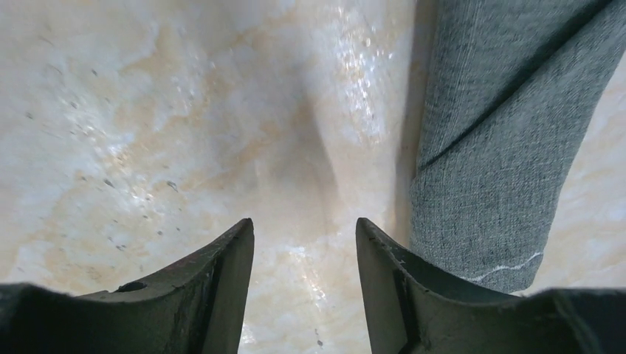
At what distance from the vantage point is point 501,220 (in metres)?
0.171

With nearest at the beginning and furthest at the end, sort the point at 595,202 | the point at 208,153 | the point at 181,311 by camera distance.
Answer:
the point at 181,311
the point at 208,153
the point at 595,202

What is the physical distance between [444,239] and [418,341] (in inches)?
4.87

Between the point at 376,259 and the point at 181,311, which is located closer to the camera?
the point at 181,311

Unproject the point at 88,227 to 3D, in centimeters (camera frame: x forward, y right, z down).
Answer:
(16.7, -11.9, 2.6)

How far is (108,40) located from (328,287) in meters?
0.179

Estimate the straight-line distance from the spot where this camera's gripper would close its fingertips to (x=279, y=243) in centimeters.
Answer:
4.6

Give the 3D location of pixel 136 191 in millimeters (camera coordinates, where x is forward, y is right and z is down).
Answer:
(160, -89, 6)

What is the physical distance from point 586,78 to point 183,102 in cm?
18.4

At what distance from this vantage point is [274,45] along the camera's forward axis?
0.135 meters

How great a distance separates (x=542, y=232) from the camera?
0.176 m

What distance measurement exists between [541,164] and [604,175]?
7.1 centimetres

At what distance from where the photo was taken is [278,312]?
0.717ft

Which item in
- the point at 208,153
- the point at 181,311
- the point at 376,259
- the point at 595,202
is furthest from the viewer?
the point at 595,202

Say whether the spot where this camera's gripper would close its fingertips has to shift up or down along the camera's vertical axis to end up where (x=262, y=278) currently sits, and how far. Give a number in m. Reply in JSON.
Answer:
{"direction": "down", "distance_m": 0.042}

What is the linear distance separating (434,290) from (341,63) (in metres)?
0.107

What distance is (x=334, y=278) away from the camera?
209 millimetres

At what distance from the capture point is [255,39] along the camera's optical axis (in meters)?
0.133

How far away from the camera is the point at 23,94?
132 millimetres

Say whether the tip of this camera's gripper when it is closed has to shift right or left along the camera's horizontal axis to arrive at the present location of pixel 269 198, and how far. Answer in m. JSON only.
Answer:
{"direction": "left", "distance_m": 0.019}

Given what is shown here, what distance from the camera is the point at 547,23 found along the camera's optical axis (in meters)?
0.134

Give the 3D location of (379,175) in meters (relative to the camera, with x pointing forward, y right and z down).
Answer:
(0.174, 0.036, -0.002)

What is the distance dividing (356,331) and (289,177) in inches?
5.67

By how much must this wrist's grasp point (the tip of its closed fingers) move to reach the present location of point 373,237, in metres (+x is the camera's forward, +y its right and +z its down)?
(-0.035, 0.025, 0.000)

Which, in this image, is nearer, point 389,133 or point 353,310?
point 389,133

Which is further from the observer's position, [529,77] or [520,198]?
[520,198]

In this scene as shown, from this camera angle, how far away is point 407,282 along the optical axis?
0.252 feet
